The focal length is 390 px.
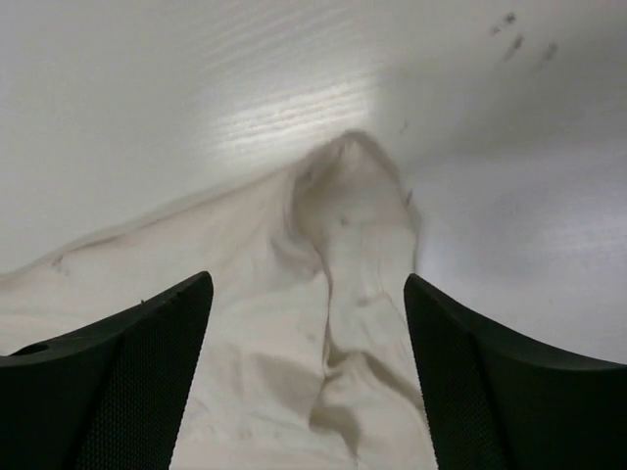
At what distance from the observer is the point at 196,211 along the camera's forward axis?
248 millimetres

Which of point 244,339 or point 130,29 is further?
point 244,339

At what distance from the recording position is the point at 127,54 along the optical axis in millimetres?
217

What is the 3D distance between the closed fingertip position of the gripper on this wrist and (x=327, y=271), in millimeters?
88

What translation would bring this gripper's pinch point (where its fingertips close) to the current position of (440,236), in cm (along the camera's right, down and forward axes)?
(6.9, -1.7, 5.6)

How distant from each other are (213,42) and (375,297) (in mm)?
168

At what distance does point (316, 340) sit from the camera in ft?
0.859

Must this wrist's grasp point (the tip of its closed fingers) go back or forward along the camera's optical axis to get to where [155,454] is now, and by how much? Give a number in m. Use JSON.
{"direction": "back", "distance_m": 0.049}

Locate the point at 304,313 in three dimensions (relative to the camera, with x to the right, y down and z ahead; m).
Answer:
(-0.012, 0.054, 0.256)

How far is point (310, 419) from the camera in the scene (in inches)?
11.74

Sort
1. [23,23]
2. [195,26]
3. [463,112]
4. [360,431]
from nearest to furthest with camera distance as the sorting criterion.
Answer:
1. [463,112]
2. [195,26]
3. [23,23]
4. [360,431]

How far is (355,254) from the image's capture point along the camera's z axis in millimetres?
225

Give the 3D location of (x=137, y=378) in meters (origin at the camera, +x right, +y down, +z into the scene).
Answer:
(-0.044, 0.035, 0.090)

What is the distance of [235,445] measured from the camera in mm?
344

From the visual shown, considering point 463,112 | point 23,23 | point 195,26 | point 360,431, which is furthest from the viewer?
point 360,431

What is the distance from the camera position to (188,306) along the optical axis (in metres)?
0.123

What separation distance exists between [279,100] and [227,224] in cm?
8.7

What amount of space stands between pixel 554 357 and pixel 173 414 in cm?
10.1

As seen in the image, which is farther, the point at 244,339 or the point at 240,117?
the point at 244,339

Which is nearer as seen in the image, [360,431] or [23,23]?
[23,23]

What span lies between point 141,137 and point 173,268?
94mm

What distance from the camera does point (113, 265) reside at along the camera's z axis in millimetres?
295

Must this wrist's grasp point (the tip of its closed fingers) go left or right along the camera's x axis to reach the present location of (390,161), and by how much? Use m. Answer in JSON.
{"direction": "right", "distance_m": 0.041}

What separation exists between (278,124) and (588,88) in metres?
0.143

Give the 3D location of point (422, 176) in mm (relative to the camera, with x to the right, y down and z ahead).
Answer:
(51, -28, 195)

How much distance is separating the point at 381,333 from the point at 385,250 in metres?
0.060

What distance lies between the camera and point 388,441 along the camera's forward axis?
0.282 m
